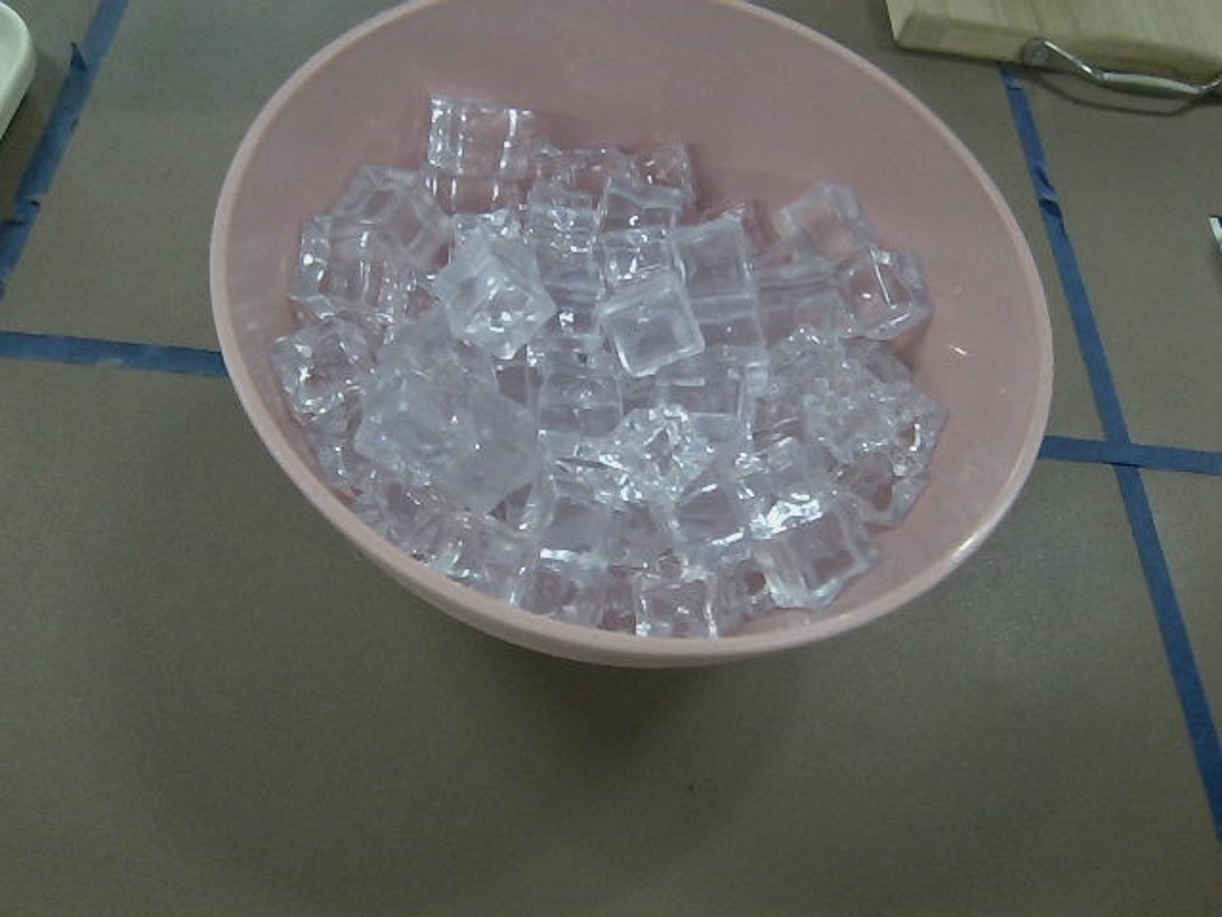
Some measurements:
The width of the ice seen at x=646, y=319 is 2.5 centimetres.
Looking through the camera, the ice seen at x=646, y=319 is about 24.3 centimetres away.
